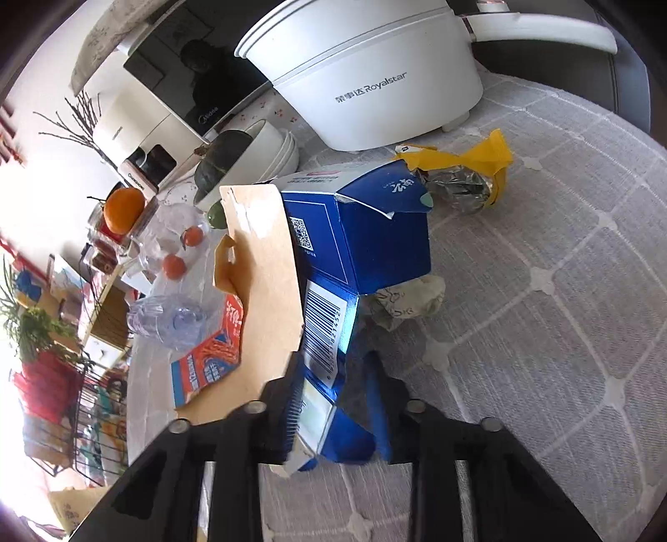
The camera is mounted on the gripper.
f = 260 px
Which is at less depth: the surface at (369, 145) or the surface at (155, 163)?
The surface at (369, 145)

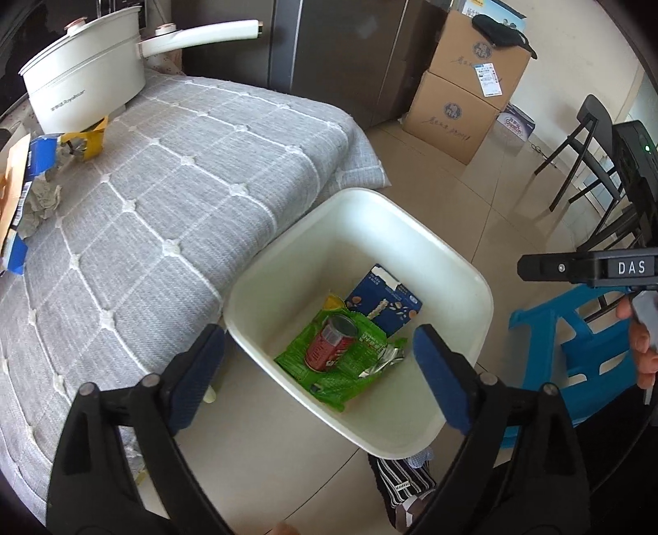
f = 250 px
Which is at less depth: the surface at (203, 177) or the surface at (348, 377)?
The surface at (203, 177)

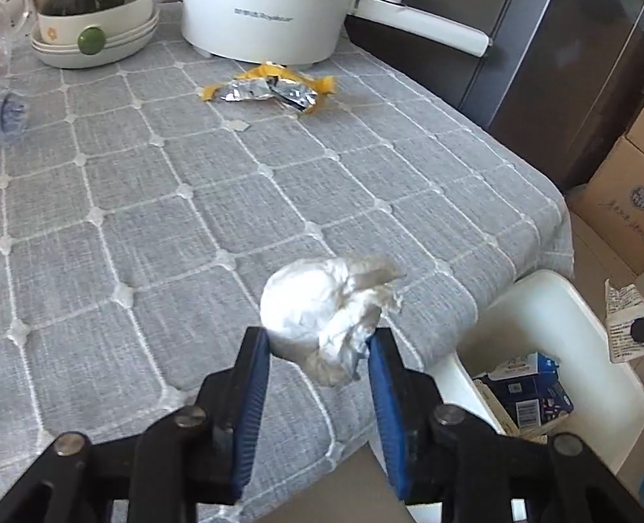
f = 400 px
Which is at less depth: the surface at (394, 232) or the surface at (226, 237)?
The surface at (226, 237)

